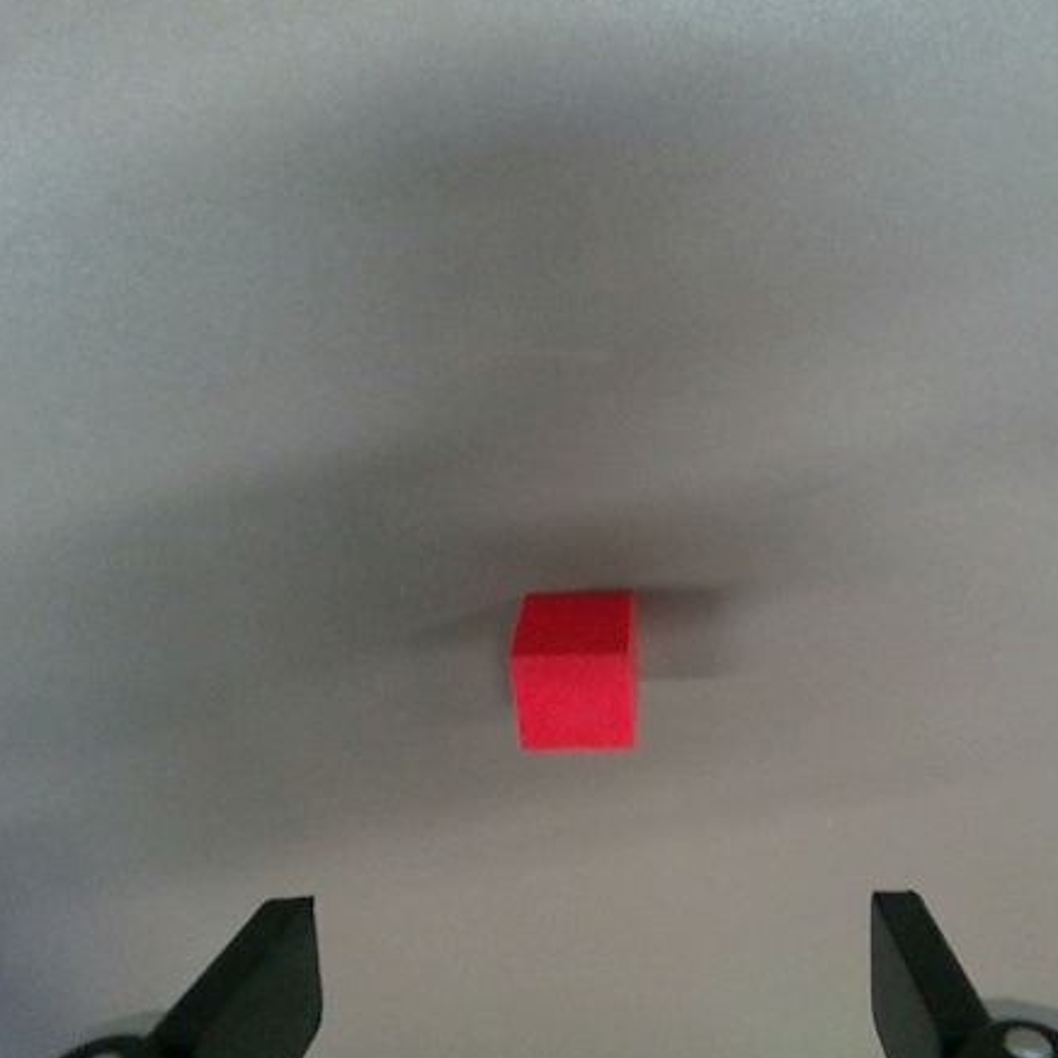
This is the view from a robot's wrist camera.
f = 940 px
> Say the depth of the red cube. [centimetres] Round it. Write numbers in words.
Twenty-eight centimetres.
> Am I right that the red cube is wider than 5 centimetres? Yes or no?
No.
